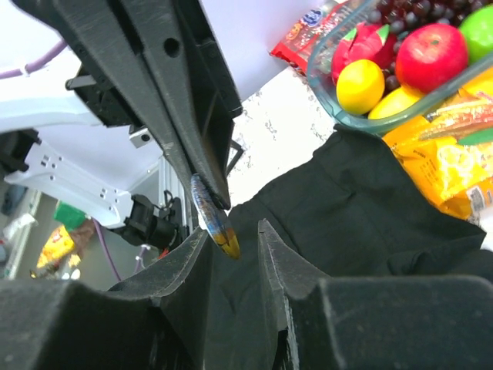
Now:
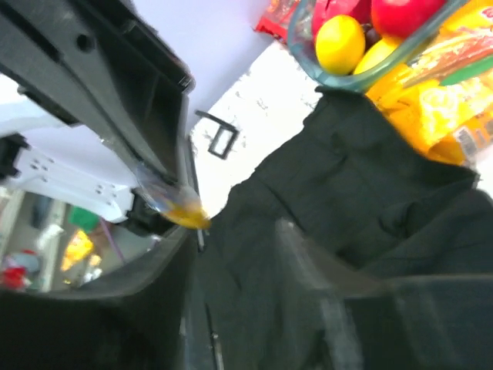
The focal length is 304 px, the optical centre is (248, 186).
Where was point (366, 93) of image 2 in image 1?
[382, 138]
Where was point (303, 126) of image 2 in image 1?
[312, 157]
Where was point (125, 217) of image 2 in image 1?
[122, 224]
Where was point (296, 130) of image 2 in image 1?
[304, 159]
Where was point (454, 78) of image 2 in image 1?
[471, 139]
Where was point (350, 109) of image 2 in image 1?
[365, 150]
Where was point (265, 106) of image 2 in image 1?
[273, 130]
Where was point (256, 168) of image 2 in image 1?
[259, 190]
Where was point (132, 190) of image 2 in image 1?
[132, 197]
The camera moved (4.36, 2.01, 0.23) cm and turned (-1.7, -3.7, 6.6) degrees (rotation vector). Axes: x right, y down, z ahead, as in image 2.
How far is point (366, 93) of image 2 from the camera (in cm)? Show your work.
Same point in image 1: (382, 138)
Lens distortion: small
With the camera's turn undone = (382, 138) rotated by (1.7, 3.7, -6.6) degrees = (400, 110)
Shift in x = 400 - 366 = 34 px
Pixels from centre = 400 - 248 = 152 px
Depth = (focal length · move right - pixels from centre · move ahead) / shift = (304 · 4.36 - 152 · 0.23) / 34 = (1325.44 - 34.96) / 34 = 1290.48 / 34 = 38.0 cm
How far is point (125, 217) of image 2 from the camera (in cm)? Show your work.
Same point in image 1: (122, 224)
Lens distortion: small
With the camera's turn undone = (122, 224) rotated by (1.7, 3.7, -6.6) degrees = (149, 227)
Shift in x = 149 - 125 = 24 px
Pixels from centre = 149 - 248 = -99 px
Depth = (focal length · move right - pixels from centre · move ahead) / shift = (304 · 4.36 - (-99) · 0.23) / 24 = (1325.44 - (-22.77)) / 24 = 1348.21 / 24 = 56.2 cm
